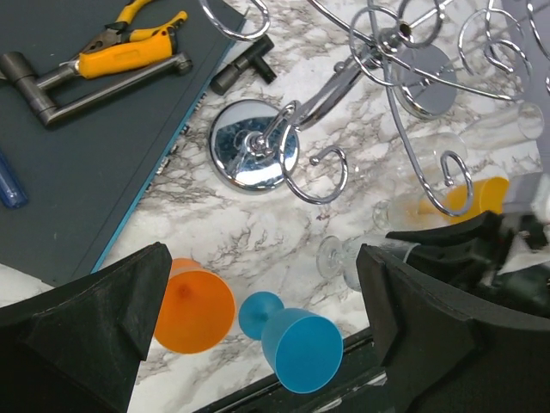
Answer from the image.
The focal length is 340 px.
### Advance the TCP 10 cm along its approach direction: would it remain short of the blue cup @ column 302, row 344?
nope

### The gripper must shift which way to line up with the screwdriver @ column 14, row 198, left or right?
left

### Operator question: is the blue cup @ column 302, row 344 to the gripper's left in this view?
nope

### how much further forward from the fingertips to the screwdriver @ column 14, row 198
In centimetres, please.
around 17.0 cm

